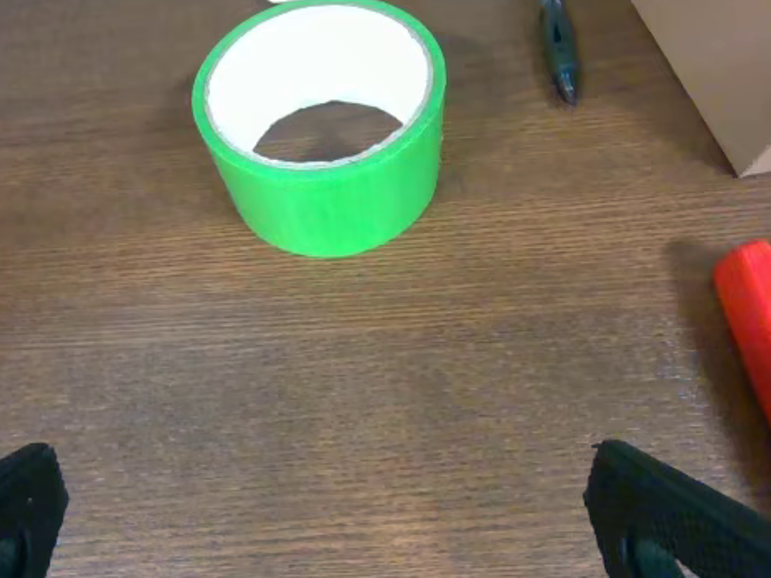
jaw tip to the green tape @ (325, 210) distance:
4.1 inches
